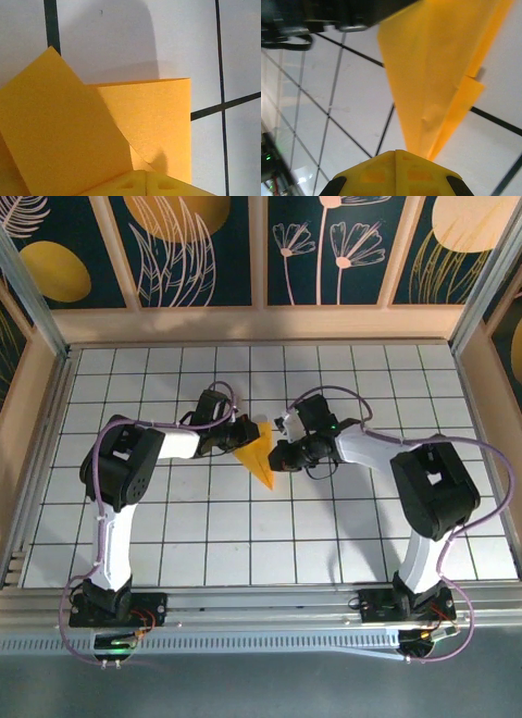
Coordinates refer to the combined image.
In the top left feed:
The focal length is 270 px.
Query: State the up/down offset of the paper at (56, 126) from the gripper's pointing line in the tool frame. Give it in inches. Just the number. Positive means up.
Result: 1.3
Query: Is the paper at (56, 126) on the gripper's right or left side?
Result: left
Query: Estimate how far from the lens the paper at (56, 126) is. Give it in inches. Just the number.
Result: 2.8
